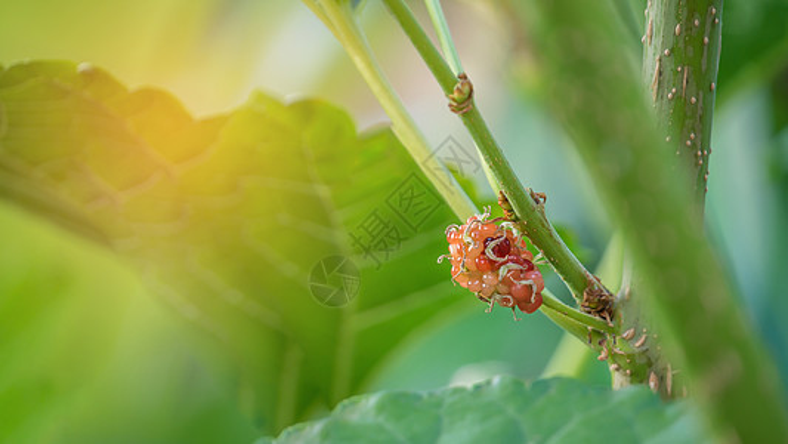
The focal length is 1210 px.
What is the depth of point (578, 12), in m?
0.09
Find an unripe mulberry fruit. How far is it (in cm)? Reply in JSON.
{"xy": [494, 264], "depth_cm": 15.4}
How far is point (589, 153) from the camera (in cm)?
8.9
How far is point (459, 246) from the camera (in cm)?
15.4
